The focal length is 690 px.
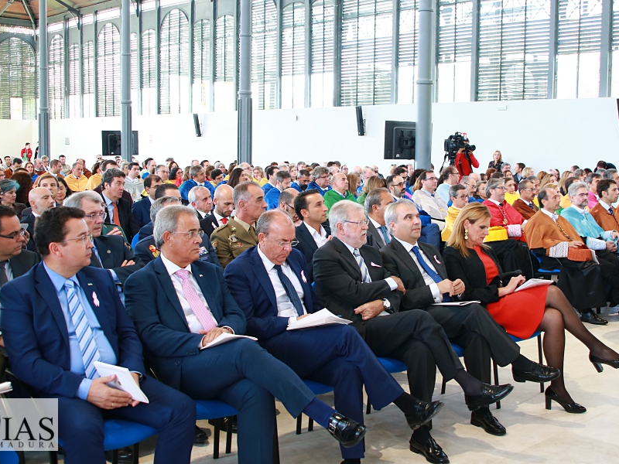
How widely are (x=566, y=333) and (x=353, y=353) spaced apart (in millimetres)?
3539

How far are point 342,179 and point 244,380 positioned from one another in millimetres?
5294

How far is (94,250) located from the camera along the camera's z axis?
13.2 feet

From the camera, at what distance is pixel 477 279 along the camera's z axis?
13.7 ft

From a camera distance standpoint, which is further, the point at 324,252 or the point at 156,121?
the point at 156,121

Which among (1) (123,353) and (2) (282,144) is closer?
(1) (123,353)

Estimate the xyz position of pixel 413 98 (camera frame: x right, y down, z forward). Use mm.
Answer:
(2584, -3314, 17115)

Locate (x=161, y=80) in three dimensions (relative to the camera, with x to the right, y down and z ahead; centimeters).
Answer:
(-509, -521, 2433)

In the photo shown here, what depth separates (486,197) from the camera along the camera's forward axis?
8274 mm

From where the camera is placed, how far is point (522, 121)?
14756mm

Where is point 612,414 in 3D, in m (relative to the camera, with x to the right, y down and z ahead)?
(1.73, 1.04, 3.87)

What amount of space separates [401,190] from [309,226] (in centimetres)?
325

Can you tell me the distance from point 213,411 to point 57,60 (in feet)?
95.9

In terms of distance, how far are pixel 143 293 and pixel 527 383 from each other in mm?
2685

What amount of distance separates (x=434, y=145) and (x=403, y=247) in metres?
13.0

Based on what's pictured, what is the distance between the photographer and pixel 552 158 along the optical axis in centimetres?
1426

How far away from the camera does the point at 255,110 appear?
21.2m

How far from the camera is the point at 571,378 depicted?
4.56m

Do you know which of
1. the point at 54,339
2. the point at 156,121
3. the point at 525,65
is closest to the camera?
the point at 54,339

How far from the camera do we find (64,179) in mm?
11685

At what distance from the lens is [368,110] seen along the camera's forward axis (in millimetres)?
17735

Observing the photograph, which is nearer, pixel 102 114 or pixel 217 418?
pixel 217 418

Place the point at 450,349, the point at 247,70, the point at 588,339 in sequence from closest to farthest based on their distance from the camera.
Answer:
1. the point at 450,349
2. the point at 588,339
3. the point at 247,70
